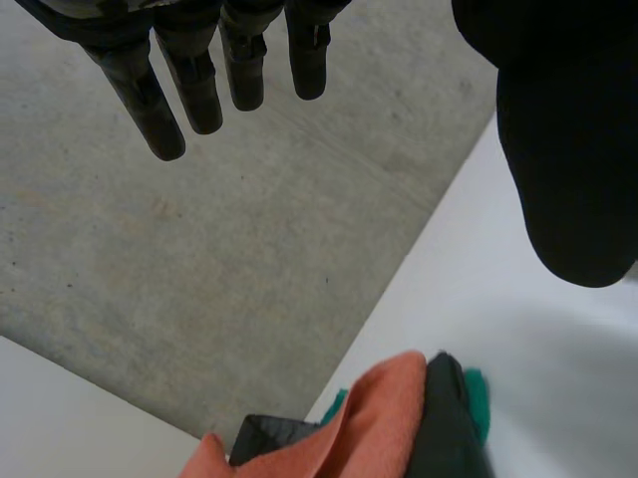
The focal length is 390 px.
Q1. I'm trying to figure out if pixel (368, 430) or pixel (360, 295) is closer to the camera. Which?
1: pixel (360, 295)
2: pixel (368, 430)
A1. 2

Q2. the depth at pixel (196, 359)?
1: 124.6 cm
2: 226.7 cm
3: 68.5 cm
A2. 3

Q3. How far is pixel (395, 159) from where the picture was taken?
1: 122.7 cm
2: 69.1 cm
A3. 2

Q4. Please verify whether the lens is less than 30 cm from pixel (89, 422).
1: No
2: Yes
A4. 1

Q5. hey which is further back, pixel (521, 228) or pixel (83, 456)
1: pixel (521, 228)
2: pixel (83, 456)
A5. 2

